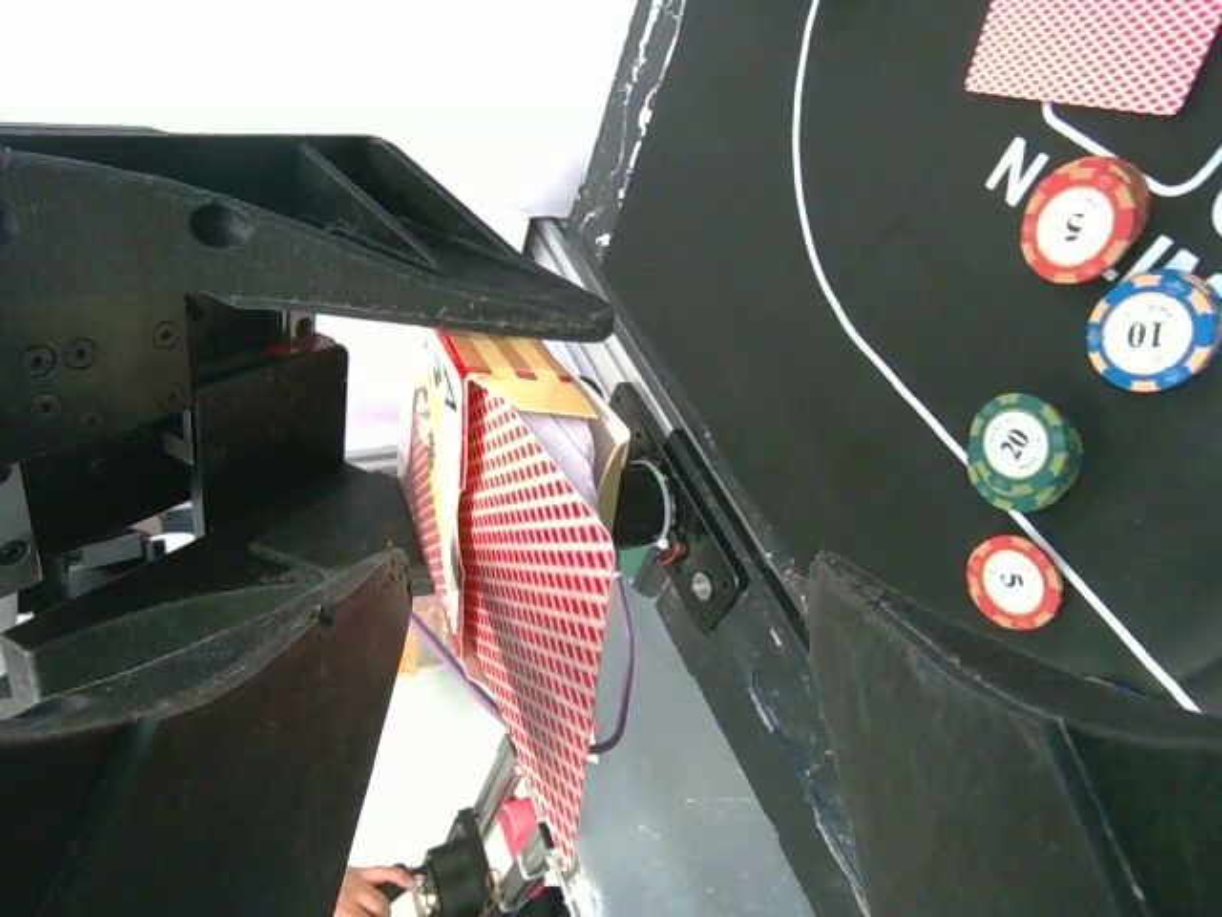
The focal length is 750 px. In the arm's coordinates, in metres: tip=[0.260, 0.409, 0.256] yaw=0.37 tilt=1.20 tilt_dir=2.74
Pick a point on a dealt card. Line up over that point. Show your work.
Dealt card: at (1121, 56)
Where the gripper would land: (604, 565)
Offset right in the image ~ -0.033 m, ignoring height (the point only appears right of the landing spot because of the viewpoint)
Offset up in the image ~ 0.146 m
Image right, in the arm's axes = (cos(yaw), sin(yaw)) = (cos(0.37), sin(0.37)) = (0.932, 0.362)
Image up, in the arm's axes = (-sin(yaw), cos(yaw)) = (-0.362, 0.932)
Move = offset right * image right + offset up * image up = -0.033 * (0.932, 0.362) + 0.146 * (-0.362, 0.932) = (-0.084, 0.124) m
New position = tip + move = (0.260, 0.409) + (-0.084, 0.124) = (0.176, 0.533) m
Distance to move = sqrt((-0.084)**2 + 0.124**2) = 0.150 m
Lined up before moving (within 0.02 m)? 0.150 >= 0.02, so no
